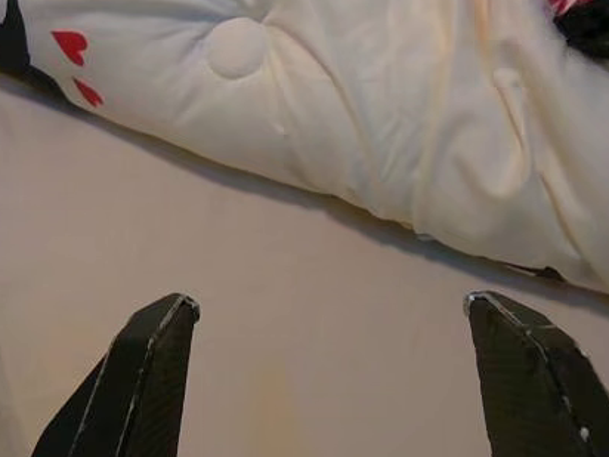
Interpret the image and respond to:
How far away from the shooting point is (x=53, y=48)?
1.204 feet

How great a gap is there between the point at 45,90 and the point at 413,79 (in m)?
0.263

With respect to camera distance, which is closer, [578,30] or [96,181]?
[578,30]

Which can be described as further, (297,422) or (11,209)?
(11,209)

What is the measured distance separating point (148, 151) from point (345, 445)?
234 millimetres

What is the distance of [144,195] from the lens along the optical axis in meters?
0.394

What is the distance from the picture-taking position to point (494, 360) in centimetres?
10.2

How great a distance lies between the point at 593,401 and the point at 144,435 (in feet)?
0.190

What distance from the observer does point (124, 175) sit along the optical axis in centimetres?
40.4

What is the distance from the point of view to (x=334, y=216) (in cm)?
37.6

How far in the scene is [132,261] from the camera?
367mm

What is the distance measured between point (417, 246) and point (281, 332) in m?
0.095

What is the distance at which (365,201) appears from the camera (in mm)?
337

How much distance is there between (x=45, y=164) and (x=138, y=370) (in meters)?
0.371

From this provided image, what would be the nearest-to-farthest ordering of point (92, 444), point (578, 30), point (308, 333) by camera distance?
point (92, 444)
point (578, 30)
point (308, 333)

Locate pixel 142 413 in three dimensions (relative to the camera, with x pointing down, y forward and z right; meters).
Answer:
(0.024, 0.077, -0.021)

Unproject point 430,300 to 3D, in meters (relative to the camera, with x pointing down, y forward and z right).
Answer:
(0.041, 0.339, 0.070)

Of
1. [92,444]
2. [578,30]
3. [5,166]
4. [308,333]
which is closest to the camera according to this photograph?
[92,444]

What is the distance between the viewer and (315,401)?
1.026 feet

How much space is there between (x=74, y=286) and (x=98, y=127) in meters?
0.124

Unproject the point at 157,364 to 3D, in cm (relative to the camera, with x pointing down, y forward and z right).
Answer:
(1.9, 8.6, -2.1)

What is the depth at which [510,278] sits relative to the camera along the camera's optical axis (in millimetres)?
340

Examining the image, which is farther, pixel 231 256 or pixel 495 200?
pixel 231 256
